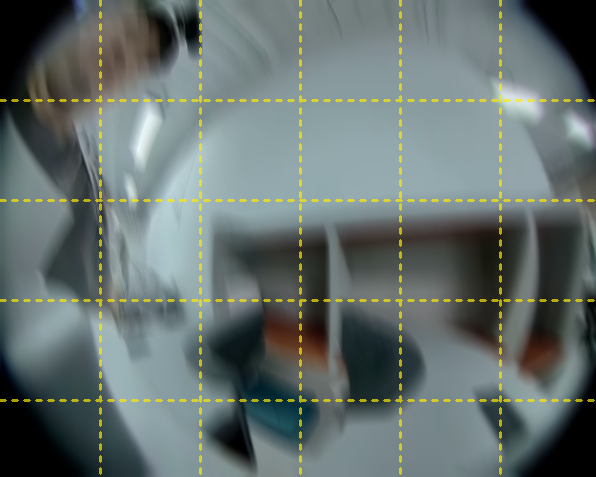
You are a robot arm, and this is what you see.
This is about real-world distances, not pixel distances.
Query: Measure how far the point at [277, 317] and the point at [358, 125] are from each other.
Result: The direct distance between the point at [277, 317] and the point at [358, 125] works out to 600 mm.
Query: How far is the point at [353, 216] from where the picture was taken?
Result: In this image, the depth of the point at [353, 216] is roughly 295 mm.
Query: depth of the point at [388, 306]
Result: The z-distance from the camera to the point at [388, 306] is 249 mm.
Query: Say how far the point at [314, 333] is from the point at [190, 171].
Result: Taking depth into account, the point at [314, 333] and the point at [190, 171] are 1376 mm apart.
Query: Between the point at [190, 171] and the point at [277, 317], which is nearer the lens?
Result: Of the two, the point at [277, 317] and the point at [190, 171], the one nearest the camera is the point at [277, 317].
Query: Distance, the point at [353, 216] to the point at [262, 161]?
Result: Measured point to point, the point at [353, 216] and the point at [262, 161] are 409 mm apart.
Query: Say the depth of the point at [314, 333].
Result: The depth of the point at [314, 333] is 290 mm.
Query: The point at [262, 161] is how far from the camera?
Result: The picture puts the point at [262, 161] at a depth of 488 mm.
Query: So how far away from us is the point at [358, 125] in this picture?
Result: Along the camera's viewing axis, the point at [358, 125] is 315 mm out.
